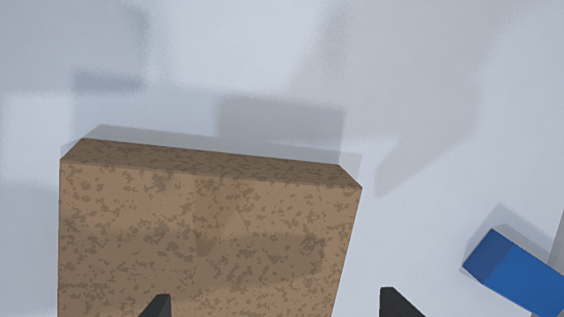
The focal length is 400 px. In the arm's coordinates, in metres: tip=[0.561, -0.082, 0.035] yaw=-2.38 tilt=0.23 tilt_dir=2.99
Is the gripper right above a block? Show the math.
Block: pixel (516, 276)
Going straight down, the gripper lands at: (258, 245)
Gap right in the picture ≈ 0.138 m
Gap up in the picture ≈ -0.041 m
Picture right, in the arm's axes = (cos(yaw), sin(yaw)) = (cos(-2.38), sin(-2.38)) = (-0.724, -0.690)
Picture up, in the arm's axes = (-sin(yaw), cos(yaw)) = (0.690, -0.724)
Move = gap right * picture right + gap up * picture up = 0.138 * (-0.724, -0.690) + (-0.041) * (0.690, -0.724) = (-0.128, -0.066) m
New position = tip + move = (0.561, -0.082) + (-0.128, -0.066) = (0.433, -0.148) m
Distance to move = sqrt((-0.128)^2 + (-0.066)^2) = 0.144 m
Lined up (within 0.02 m)? 0.144 >= 0.02, so no
